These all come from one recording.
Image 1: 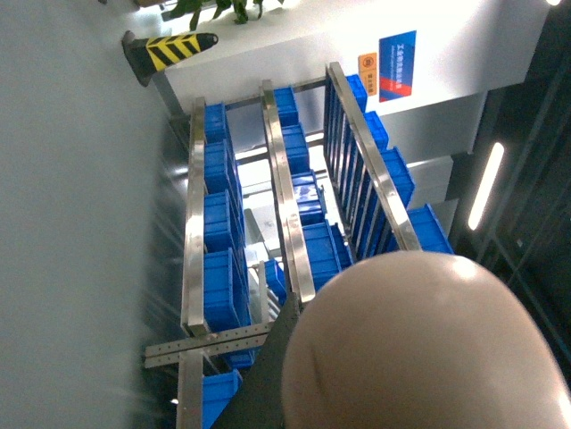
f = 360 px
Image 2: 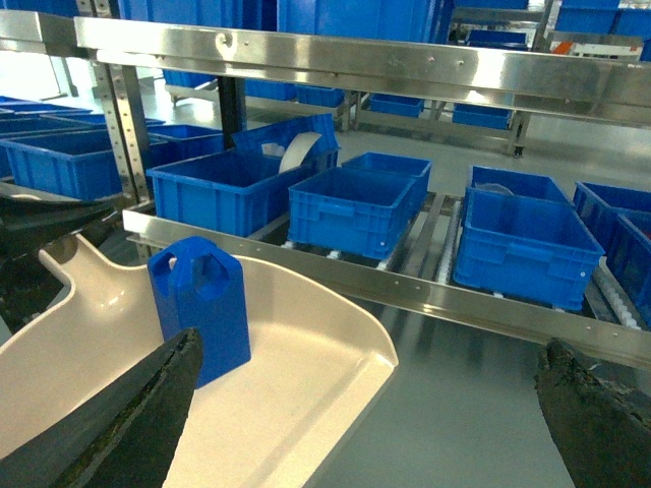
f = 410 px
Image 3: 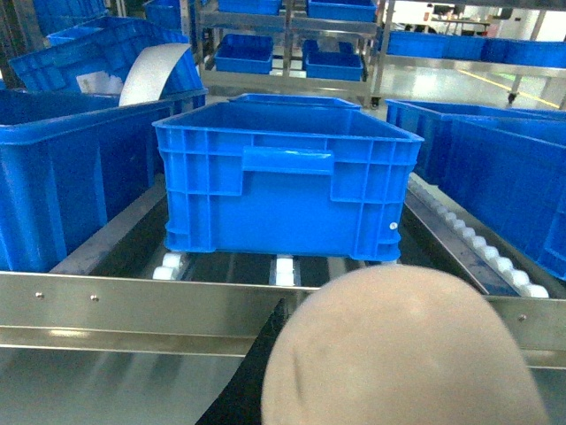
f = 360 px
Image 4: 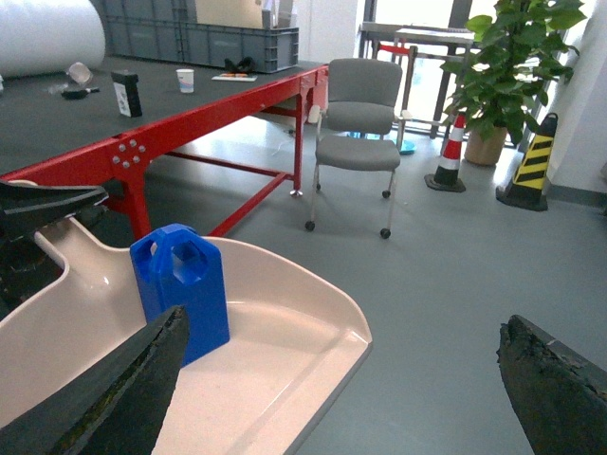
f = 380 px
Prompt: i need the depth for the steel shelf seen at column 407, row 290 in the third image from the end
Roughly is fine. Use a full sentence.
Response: Relative to the camera, the steel shelf seen at column 407, row 290 in the third image from the end sits at a depth of 107 cm.

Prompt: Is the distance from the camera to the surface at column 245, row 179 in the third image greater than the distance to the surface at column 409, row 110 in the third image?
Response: No

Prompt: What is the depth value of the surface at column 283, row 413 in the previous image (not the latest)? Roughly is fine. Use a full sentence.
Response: Judging by eye, the surface at column 283, row 413 in the previous image (not the latest) is 7 cm from the camera.

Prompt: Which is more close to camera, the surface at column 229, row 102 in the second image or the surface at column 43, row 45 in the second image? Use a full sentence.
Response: For the surface at column 229, row 102 in the second image versus the surface at column 43, row 45 in the second image, closer to the camera is the surface at column 43, row 45 in the second image.

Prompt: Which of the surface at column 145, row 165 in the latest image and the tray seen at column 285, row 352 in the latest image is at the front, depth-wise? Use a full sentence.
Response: Of the surface at column 145, row 165 in the latest image and the tray seen at column 285, row 352 in the latest image, the camera is closer to the tray seen at column 285, row 352 in the latest image.

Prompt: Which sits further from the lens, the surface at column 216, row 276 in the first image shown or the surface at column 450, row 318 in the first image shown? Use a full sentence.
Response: As for the surface at column 450, row 318 in the first image shown and the surface at column 216, row 276 in the first image shown, the farther away is the surface at column 216, row 276 in the first image shown.

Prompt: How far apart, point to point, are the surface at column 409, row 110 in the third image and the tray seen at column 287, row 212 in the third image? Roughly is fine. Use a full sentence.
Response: The surface at column 409, row 110 in the third image and the tray seen at column 287, row 212 in the third image are 70 cm apart.

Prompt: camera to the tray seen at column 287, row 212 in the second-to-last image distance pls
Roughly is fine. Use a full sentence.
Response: The depth of the tray seen at column 287, row 212 in the second-to-last image is 44 cm.

